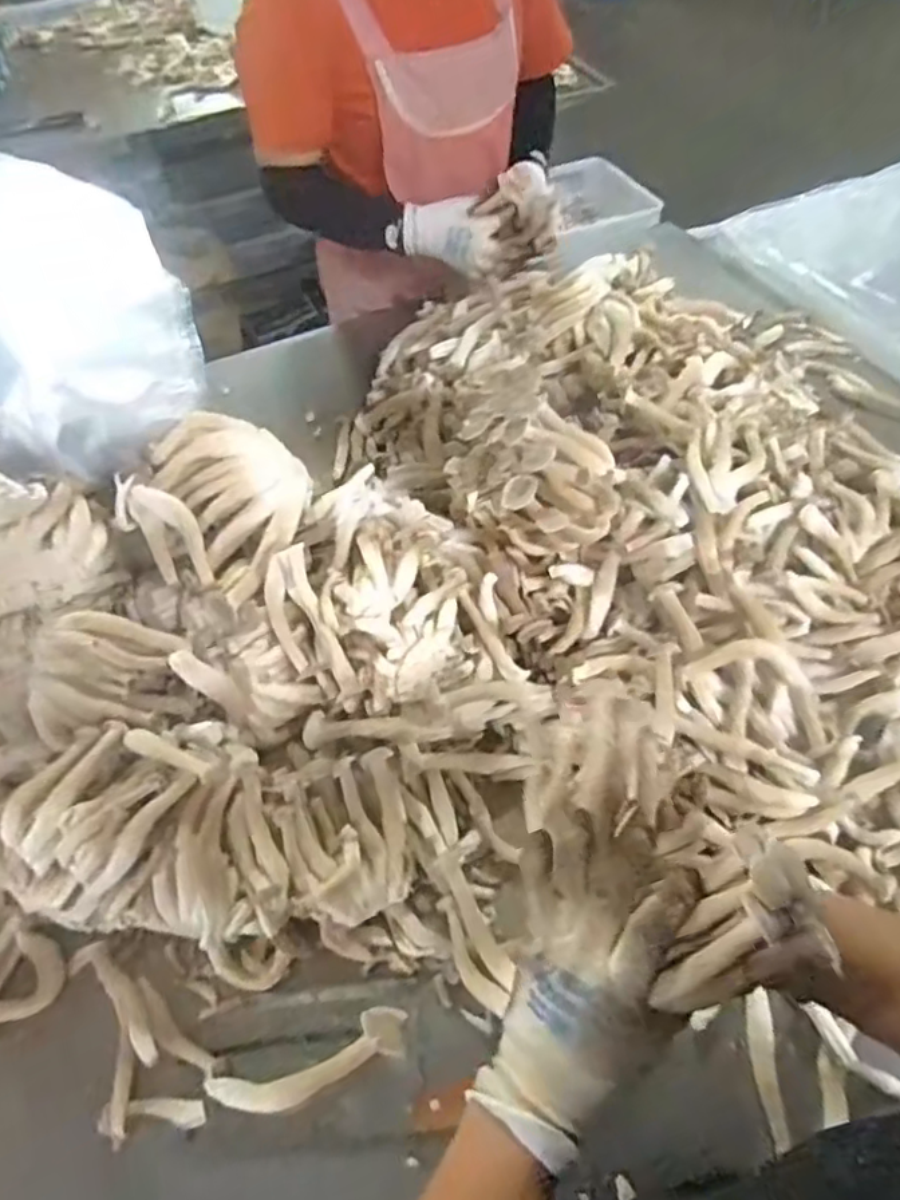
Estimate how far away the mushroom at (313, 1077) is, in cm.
54.7
